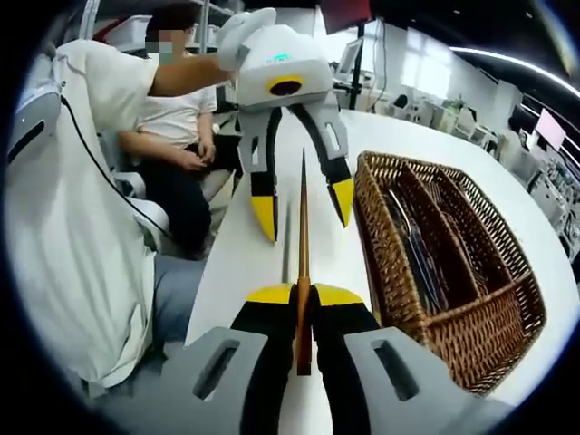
the point at 428,188 compared to the brown wicker basket at pixel 389,264, nearer:
The brown wicker basket at pixel 389,264.
the point at 434,177 vs the point at 306,53 nearer camera:
The point at 306,53.
the white table at pixel 244,273 distance from lens:
181 millimeters.
